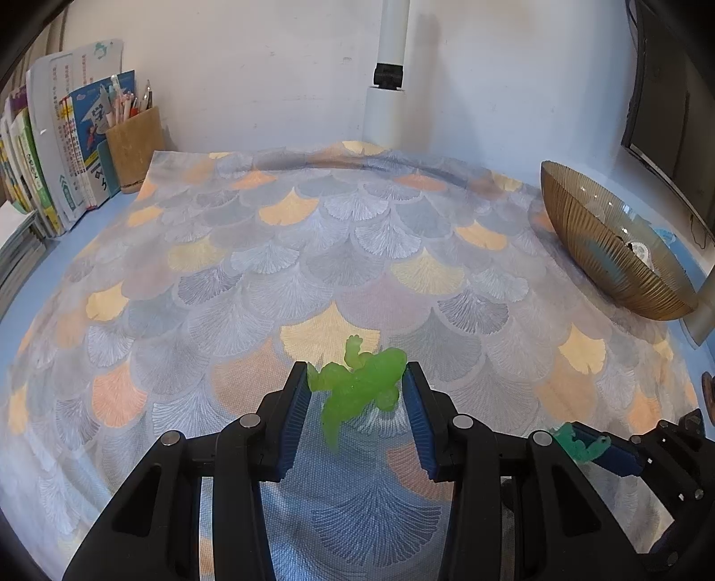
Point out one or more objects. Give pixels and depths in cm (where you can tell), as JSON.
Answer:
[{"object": "bowl", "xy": [612, 250]}, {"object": "light green toy lizard", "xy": [362, 384], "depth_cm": 10.6}, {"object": "white post", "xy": [389, 75], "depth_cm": 22.0}, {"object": "dark monitor", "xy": [670, 90]}, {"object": "cork pen holder", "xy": [133, 148]}, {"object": "patterned cloth", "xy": [312, 250], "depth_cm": 20.5}]

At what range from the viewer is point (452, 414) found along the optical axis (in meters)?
0.081

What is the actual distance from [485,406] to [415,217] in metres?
0.167

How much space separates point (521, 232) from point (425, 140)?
192 mm

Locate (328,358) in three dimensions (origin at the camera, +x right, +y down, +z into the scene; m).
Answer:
(-0.014, 0.032, 0.146)

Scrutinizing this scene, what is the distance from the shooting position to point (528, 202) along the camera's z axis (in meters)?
0.297

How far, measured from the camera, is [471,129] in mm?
313

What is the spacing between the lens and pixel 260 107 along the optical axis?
31.1 centimetres

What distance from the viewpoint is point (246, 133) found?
0.339 meters

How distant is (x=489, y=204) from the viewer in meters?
0.283

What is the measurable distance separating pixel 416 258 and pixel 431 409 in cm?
14.4

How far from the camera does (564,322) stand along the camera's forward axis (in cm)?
17.1

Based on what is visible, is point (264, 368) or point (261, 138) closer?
point (264, 368)

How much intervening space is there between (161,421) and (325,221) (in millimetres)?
190

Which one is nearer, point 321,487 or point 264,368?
point 321,487

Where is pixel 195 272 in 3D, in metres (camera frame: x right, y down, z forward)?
(-0.121, -0.019, 0.184)

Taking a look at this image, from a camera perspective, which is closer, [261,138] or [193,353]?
[193,353]

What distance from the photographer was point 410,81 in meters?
0.275
